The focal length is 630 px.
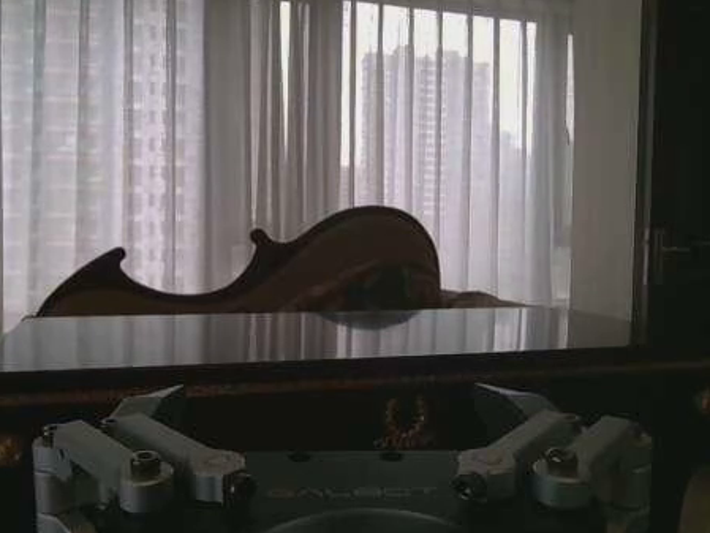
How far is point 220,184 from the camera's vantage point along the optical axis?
118.90 inches

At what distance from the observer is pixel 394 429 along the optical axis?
0.904 metres

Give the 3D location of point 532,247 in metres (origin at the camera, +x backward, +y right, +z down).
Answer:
(-3.696, 1.012, -0.113)

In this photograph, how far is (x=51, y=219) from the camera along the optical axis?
274.9 cm

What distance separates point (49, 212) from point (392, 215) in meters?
1.562

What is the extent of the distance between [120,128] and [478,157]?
1.910m

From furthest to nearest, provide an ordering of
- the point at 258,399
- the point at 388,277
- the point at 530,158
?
the point at 530,158 > the point at 388,277 > the point at 258,399

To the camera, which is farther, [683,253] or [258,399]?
[683,253]

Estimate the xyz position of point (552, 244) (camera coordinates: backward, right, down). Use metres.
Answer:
(-3.747, 1.144, -0.132)

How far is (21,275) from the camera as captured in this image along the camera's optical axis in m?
2.722

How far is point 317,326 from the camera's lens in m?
1.099

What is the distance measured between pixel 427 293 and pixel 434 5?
5.833 ft

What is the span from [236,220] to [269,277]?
64.5cm

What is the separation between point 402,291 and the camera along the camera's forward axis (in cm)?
242.2

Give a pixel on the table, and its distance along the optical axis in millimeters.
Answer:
(313,339), 991 millimeters

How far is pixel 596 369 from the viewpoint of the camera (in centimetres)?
103.1

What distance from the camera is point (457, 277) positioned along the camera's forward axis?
3518mm
